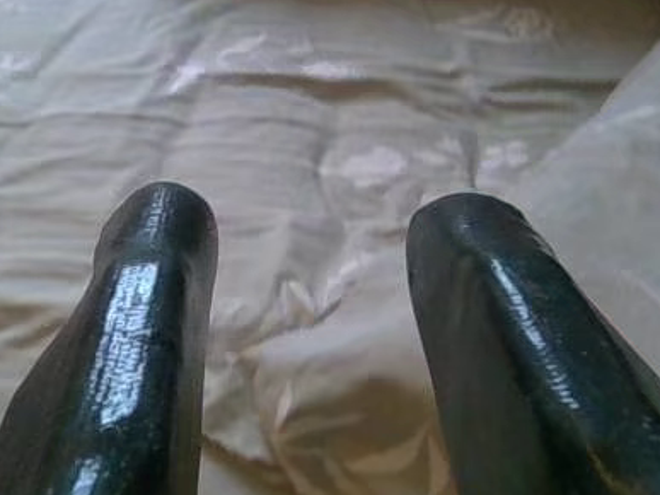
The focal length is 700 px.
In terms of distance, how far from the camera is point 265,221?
0.549 m

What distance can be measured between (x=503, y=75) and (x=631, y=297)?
401mm

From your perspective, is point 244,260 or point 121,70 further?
point 121,70

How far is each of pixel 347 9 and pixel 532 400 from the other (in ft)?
2.581

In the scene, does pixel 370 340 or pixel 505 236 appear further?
pixel 370 340

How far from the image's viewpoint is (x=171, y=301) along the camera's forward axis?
0.229 feet

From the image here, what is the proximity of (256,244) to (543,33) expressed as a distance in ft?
1.540

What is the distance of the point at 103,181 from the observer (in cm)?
56.0

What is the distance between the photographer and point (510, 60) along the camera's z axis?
0.748m

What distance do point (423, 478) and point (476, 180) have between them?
0.335m

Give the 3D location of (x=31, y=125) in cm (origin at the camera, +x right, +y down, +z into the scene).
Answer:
(-27.7, -11.2, 60.0)

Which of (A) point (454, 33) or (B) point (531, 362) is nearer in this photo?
(B) point (531, 362)

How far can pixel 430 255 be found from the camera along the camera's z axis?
0.097 meters

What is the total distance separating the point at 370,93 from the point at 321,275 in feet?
0.846

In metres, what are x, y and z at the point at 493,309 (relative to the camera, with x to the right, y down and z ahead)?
(0.017, 0.007, 0.076)

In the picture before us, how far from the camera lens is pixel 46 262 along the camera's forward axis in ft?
1.609

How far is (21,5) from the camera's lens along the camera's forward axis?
0.743m

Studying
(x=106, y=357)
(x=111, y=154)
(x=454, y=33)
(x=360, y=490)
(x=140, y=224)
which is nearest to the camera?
(x=106, y=357)

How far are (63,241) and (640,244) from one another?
0.394 meters

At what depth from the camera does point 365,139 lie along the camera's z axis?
64.3cm

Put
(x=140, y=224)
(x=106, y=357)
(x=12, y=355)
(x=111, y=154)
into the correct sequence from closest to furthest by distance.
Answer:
(x=106, y=357) → (x=140, y=224) → (x=12, y=355) → (x=111, y=154)

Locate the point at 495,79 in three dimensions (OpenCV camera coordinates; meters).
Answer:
(0.171, -0.176, 0.720)

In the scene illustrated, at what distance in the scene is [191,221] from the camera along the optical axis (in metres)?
0.088
